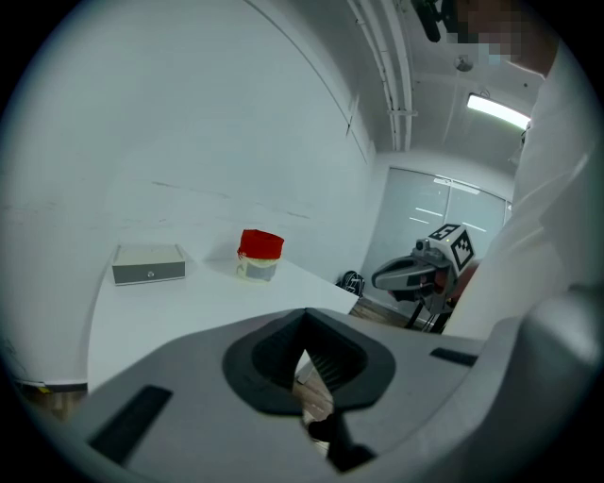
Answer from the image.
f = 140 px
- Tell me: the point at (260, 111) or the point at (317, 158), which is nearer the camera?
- The point at (260, 111)
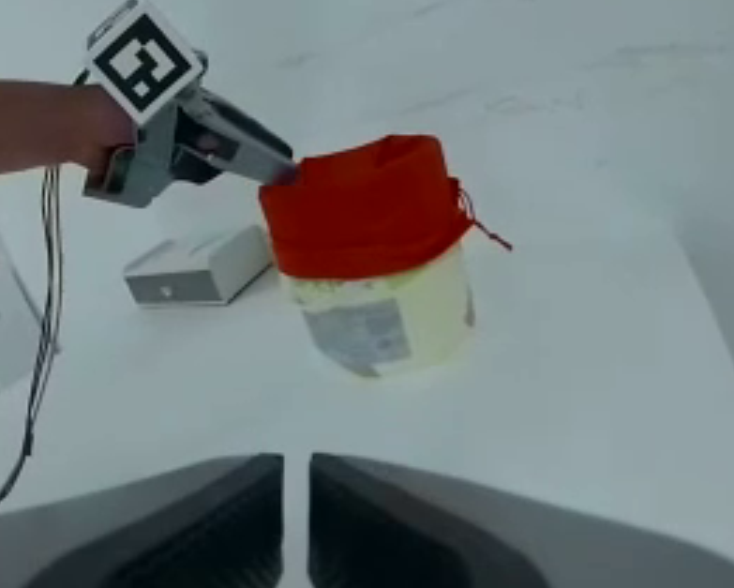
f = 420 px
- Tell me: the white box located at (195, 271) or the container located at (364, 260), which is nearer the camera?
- The container
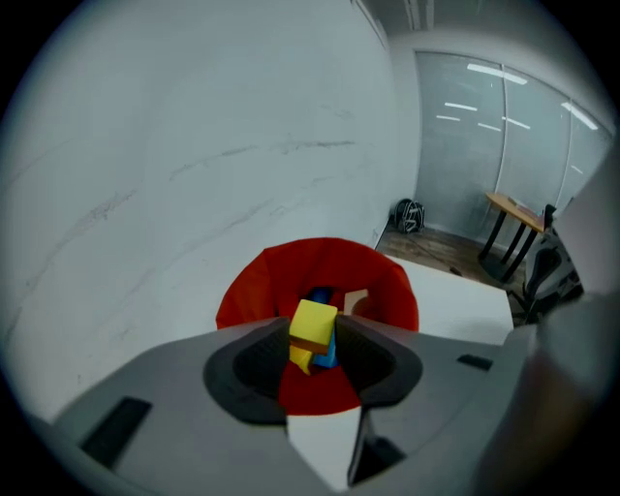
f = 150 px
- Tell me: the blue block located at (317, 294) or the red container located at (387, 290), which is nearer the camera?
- The red container
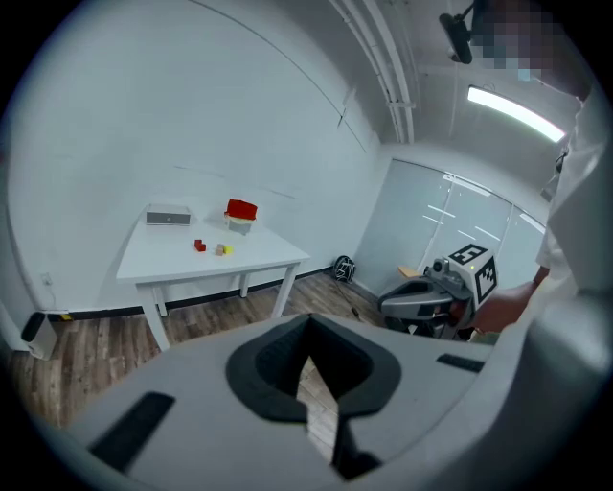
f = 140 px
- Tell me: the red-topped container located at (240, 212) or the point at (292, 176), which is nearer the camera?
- The red-topped container located at (240, 212)
